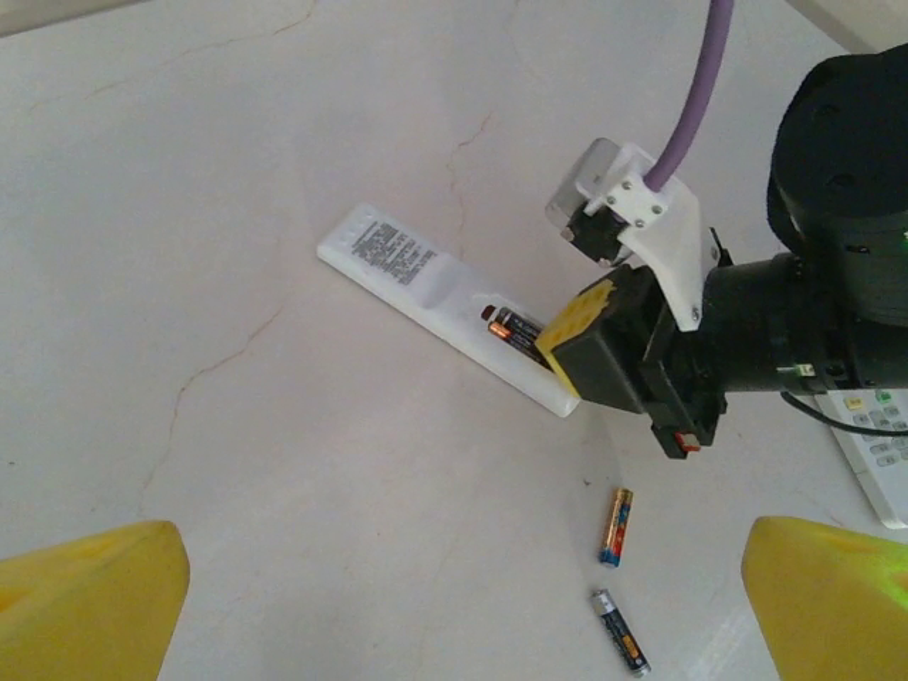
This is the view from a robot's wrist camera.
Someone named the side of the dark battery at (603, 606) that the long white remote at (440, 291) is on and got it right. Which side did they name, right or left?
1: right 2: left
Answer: 2: left
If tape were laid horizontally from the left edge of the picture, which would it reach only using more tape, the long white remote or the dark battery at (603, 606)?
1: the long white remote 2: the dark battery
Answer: 2: the dark battery
